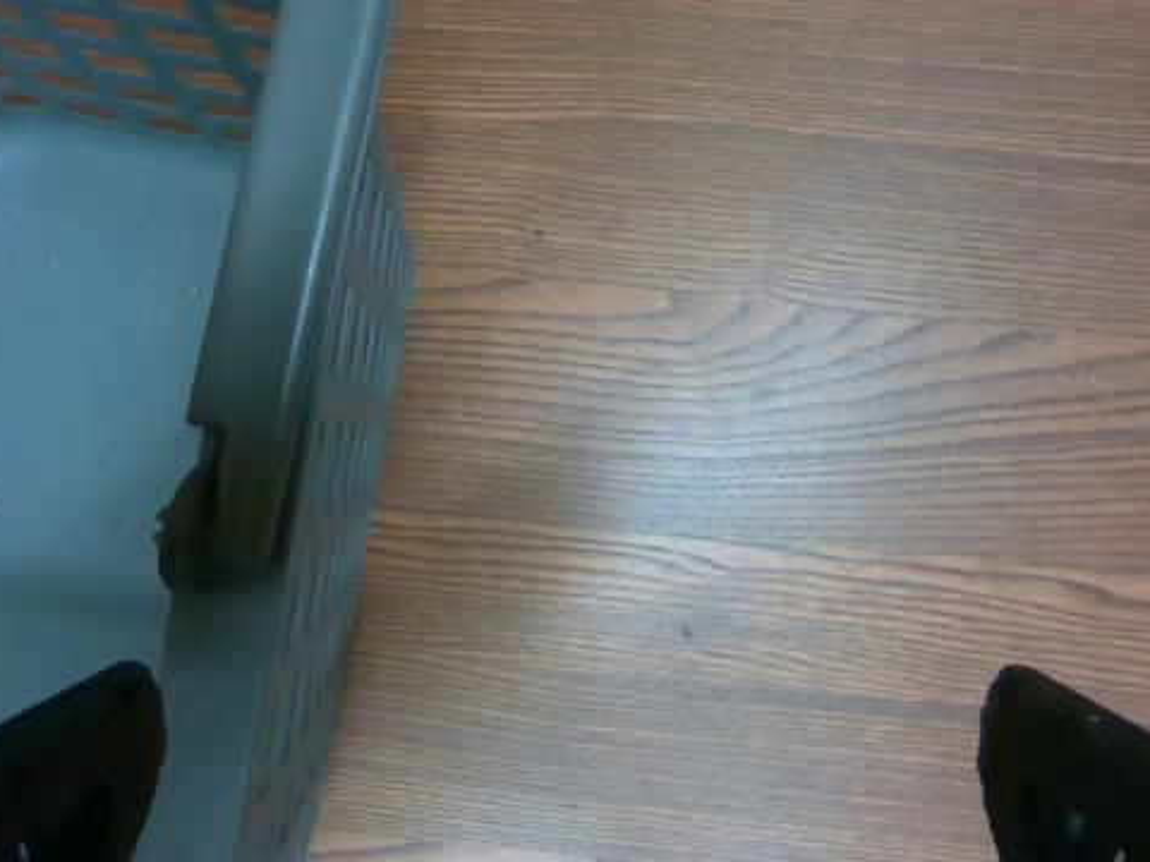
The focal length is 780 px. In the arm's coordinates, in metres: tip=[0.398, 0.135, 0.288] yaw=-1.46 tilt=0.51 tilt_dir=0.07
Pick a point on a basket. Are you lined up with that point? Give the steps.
Basket: at (283, 410)
Going straight down, the gripper lands at: (549, 530)
Offset right in the image ≈ -0.052 m
Offset up in the image ≈ 0.040 m
Image right, in the arm's axes = (cos(yaw), sin(yaw)) = (cos(-1.46), sin(-1.46)) = (0.111, -0.994)
Image up, in the arm's axes = (-sin(yaw), cos(yaw)) = (0.994, 0.111)
Move = offset right * image right + offset up * image up = -0.052 * (0.111, -0.994) + 0.040 * (0.994, 0.111) = (0.034, 0.056) m
New position = tip + move = (0.398, 0.135) + (0.034, 0.056) = (0.432, 0.191) m
Distance to move = sqrt(0.034^2 + 0.056^2) = 0.066 m
Lined up (within 0.02 m)? 0.066 >= 0.02, so no
